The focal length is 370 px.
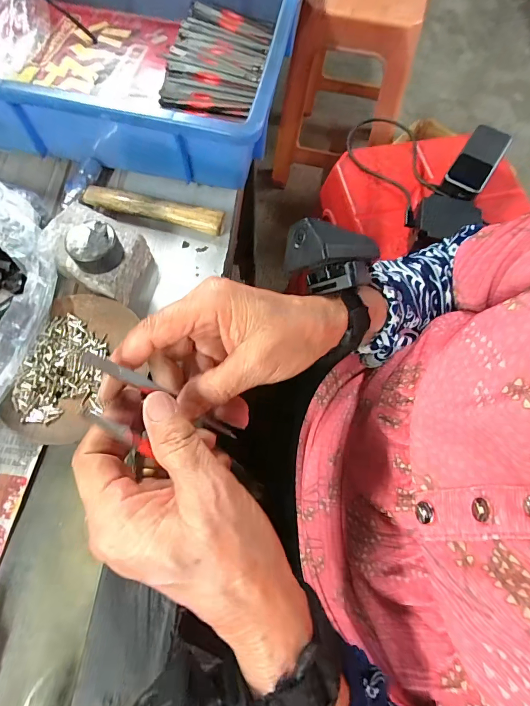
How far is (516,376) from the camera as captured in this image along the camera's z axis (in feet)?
0.64

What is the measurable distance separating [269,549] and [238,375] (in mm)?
84

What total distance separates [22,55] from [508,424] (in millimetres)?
603

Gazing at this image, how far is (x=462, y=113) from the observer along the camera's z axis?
4.773 ft

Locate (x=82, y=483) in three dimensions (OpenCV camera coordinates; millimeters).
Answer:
(-83, 59, 166)

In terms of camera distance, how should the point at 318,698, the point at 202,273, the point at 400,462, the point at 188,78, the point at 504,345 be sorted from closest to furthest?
1. the point at 318,698
2. the point at 504,345
3. the point at 400,462
4. the point at 202,273
5. the point at 188,78

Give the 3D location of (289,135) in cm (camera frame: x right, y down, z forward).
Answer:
(8.4, -73.3, 123.1)

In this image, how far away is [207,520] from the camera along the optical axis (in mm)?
152

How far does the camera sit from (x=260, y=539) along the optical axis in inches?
6.10

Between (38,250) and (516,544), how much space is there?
36.5 cm

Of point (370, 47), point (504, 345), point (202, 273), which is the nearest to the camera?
point (504, 345)

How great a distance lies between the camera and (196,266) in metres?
0.33

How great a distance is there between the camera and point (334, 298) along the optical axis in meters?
0.24

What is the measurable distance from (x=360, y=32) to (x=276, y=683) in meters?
1.15

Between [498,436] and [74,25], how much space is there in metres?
0.63

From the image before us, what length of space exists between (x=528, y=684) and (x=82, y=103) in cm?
45.7

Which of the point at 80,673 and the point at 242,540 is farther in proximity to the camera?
the point at 80,673

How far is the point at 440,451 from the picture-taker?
223mm

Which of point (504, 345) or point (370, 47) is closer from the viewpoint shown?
point (504, 345)

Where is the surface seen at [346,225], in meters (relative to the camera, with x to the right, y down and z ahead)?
(0.128, -0.198, 0.569)

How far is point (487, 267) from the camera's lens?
0.878 feet

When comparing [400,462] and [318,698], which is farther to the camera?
[400,462]

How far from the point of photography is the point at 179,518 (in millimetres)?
154
